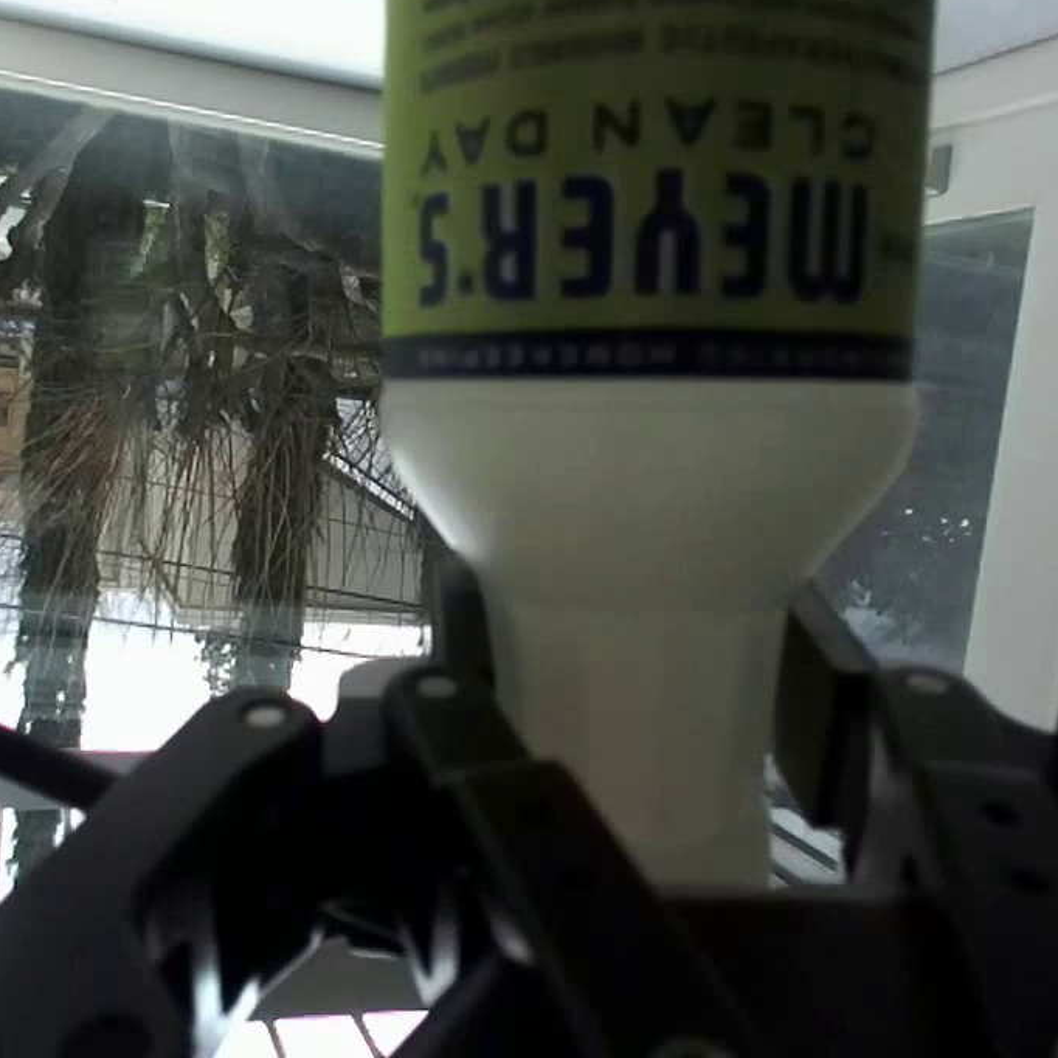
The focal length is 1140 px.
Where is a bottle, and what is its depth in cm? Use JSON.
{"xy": [656, 98], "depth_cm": 11.1}
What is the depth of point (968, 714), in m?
0.121
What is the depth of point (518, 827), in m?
0.094
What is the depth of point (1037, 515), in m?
0.378
